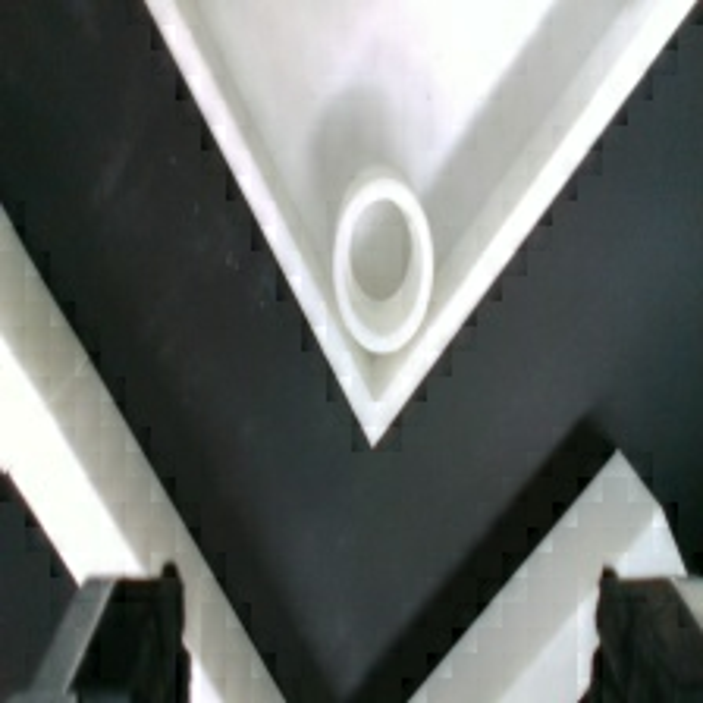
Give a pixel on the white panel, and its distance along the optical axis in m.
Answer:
(472, 127), 0.175 m

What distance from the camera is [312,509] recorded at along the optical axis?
20.2 cm

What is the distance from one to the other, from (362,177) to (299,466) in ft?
0.233

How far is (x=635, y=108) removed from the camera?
18.0 centimetres

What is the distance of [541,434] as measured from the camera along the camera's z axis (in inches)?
7.87

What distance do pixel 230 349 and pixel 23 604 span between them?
0.110 m

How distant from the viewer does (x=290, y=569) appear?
0.206 meters

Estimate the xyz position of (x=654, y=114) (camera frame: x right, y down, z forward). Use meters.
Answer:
(0.108, -0.047, 0.181)

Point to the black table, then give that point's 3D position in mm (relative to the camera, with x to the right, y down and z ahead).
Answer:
(189, 378), at (-64, 7, 191)

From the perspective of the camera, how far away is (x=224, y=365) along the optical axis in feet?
0.625

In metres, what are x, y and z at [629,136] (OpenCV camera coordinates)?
(0.099, -0.043, 0.182)

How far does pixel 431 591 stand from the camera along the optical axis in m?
0.210

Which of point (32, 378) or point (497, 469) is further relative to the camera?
point (497, 469)

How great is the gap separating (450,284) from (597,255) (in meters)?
0.065

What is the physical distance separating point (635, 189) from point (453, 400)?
80mm

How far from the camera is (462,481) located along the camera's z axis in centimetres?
20.2

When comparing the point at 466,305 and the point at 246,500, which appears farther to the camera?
the point at 246,500

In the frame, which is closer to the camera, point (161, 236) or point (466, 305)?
point (466, 305)

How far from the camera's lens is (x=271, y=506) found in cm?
20.1
